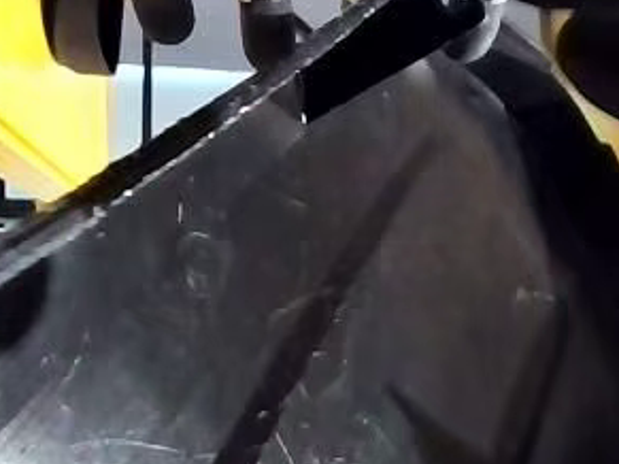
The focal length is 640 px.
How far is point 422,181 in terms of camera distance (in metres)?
0.18

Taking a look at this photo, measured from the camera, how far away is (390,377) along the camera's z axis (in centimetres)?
16.1

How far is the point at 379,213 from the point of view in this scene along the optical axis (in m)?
0.17

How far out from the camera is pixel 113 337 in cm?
12.3

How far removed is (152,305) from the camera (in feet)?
0.41

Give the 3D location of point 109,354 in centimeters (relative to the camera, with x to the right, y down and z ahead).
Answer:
(-3.5, 2.1, 12.3)

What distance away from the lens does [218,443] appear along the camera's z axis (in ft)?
0.42

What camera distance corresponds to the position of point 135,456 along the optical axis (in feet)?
0.41

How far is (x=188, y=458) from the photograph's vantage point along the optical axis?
12.7cm

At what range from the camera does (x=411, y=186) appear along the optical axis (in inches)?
6.85
